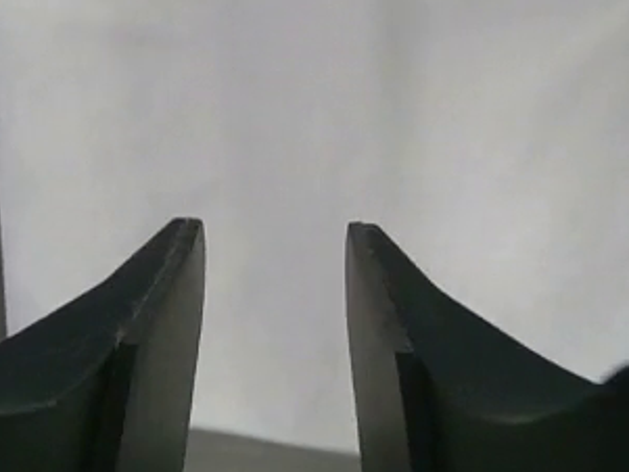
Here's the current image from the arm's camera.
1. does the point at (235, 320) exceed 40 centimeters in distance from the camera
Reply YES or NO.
NO.
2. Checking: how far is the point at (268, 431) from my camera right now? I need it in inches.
Maybe 13.6 inches.
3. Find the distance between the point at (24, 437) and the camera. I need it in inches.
Approximately 1.8 inches.
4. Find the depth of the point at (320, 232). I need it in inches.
About 12.4 inches from the camera.
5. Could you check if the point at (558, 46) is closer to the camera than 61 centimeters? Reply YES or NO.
YES.
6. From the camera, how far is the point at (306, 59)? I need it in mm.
It's about 295 millimeters away.
